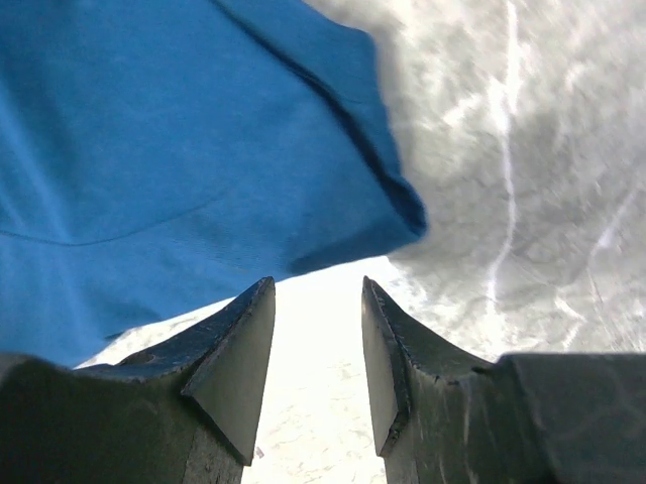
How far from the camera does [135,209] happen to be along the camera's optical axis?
0.192m

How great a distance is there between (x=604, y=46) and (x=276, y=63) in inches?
4.22

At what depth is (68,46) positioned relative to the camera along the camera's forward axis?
0.559 ft

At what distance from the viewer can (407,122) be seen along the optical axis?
0.472 feet

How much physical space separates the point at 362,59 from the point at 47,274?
0.213 m

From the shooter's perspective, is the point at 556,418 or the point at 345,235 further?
the point at 345,235

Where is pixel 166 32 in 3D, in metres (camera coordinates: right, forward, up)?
(-0.066, 0.158, 0.083)

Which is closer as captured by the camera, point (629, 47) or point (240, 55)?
point (629, 47)

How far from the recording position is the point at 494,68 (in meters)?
0.129

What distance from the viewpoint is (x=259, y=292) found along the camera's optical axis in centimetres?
12.7

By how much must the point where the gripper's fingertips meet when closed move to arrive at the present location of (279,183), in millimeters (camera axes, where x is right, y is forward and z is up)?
(-16, 14, 42)

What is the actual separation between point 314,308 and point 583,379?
0.516ft

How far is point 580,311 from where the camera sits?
0.146m

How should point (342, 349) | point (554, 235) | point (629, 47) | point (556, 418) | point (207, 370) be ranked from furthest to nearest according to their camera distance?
point (342, 349) > point (554, 235) > point (629, 47) > point (207, 370) > point (556, 418)

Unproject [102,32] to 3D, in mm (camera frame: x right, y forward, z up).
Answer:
(-96, 165, 87)

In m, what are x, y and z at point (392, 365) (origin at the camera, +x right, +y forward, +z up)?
(0.012, 0.076, -0.024)

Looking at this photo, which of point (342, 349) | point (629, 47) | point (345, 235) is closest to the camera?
point (629, 47)

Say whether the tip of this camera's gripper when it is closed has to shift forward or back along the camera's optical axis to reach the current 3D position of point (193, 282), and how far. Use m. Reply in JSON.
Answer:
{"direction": "forward", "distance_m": 0.046}

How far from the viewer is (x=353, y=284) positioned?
0.175m

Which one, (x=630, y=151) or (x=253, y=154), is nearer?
(x=630, y=151)

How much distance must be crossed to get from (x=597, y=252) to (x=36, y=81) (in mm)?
240

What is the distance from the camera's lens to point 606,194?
131 millimetres

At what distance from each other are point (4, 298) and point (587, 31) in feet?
1.081

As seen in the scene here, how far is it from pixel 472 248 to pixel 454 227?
0.011 m

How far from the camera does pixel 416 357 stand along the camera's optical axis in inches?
3.03

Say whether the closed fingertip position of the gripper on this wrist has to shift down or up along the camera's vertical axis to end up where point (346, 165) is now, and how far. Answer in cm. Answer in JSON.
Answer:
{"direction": "up", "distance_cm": 4.7}

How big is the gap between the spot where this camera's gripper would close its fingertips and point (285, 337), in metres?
0.060
